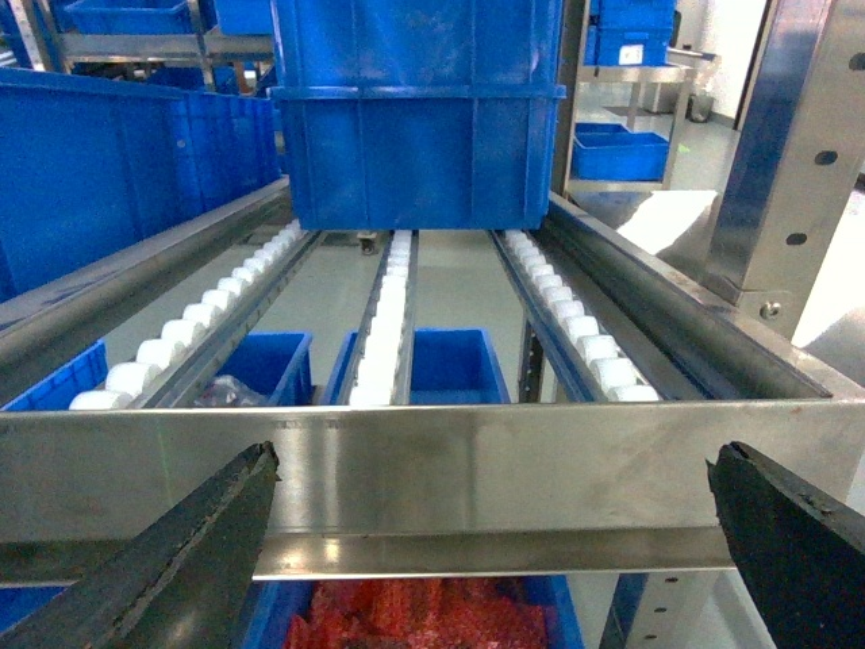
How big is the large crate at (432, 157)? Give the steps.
True size ≈ 31.4 cm
Edges: (290, 159), (551, 157)
Size in the image = √((551 - 290)² + (159 - 157)²) = 261 px
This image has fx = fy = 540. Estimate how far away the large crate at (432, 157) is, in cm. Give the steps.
Distance = focal length × true size / size in the image = 540 × 31.4 / 261 = 65.0 cm
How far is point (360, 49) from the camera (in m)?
0.603
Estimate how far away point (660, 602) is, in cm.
54.8
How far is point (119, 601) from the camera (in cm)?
6.3
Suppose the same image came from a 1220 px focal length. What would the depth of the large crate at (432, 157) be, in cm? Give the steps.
Distance = focal length × true size / size in the image = 1220 × 31.4 / 261 = 146.8 cm
